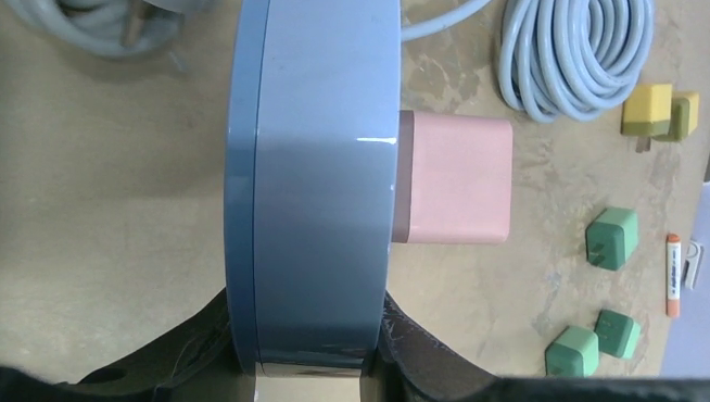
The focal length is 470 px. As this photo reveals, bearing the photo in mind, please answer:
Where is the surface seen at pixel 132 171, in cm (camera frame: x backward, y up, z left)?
(-17.2, 1.1, 8.4)

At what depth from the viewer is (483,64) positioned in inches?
11.61

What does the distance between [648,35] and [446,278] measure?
22.3cm

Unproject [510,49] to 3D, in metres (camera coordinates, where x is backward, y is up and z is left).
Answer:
(-0.288, 0.092, -0.094)

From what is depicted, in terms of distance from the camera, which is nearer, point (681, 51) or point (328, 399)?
point (328, 399)

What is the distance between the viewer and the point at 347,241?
0.082m

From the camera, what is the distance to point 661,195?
0.530m

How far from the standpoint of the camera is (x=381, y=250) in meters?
0.083

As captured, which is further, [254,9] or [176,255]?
[176,255]

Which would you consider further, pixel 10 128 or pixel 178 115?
pixel 178 115

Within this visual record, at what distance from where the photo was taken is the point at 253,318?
8.7 cm

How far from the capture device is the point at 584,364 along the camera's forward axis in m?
0.401

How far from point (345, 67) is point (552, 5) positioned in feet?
0.814

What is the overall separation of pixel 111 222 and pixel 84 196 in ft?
0.044

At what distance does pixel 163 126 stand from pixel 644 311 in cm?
58.5

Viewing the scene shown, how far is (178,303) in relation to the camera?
19.2cm

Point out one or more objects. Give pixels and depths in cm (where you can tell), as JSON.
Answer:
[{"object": "coiled grey cable", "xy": [573, 34]}, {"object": "socket", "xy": [312, 160], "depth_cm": 7.9}, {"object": "pink plug", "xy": [454, 179], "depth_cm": 14.8}]

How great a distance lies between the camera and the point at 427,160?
148mm
